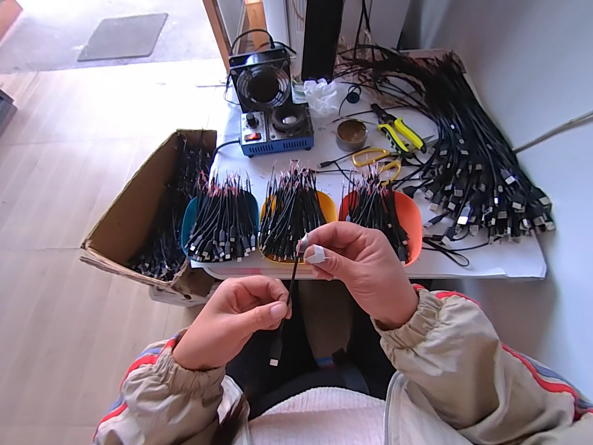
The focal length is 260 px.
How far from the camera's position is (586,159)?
36.5cm

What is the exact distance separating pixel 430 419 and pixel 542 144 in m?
0.46

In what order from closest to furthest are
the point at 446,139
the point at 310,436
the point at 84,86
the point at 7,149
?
the point at 310,436, the point at 446,139, the point at 7,149, the point at 84,86

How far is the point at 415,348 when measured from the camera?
24.6 centimetres

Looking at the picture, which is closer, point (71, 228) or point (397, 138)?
point (397, 138)

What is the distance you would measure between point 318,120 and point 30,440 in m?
1.29

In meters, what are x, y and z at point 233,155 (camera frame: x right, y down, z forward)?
(-0.135, -0.145, 0.552)

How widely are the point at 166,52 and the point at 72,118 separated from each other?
664mm

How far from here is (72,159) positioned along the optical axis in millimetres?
1222

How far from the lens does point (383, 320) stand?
0.27 metres

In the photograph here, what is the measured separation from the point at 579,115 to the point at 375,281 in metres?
0.41

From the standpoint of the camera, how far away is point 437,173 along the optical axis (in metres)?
0.47

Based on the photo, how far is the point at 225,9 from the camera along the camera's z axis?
1.19 metres

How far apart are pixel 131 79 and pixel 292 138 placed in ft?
4.60

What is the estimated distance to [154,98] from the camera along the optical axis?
1377 millimetres

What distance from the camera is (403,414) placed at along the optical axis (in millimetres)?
254

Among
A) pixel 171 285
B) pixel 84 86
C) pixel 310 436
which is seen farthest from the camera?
pixel 84 86

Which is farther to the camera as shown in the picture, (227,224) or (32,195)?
(32,195)

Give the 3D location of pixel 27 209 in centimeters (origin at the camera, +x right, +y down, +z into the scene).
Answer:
(-116.9, -5.7, 111.2)

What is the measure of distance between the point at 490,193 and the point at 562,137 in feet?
0.38

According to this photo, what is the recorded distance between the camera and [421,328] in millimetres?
242

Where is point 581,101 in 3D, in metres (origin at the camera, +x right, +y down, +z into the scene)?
(0.403, -0.171, 0.362)
